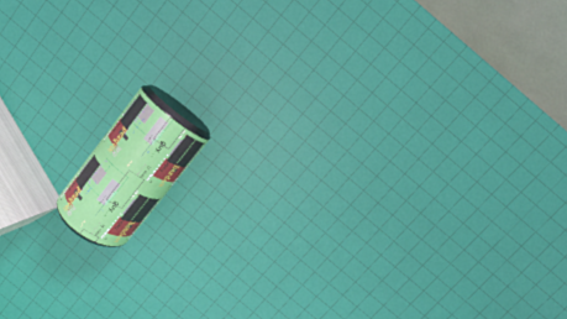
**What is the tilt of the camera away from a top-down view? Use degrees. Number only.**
6

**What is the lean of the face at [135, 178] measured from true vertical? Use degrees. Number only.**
68

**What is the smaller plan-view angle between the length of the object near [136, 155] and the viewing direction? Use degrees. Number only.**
45

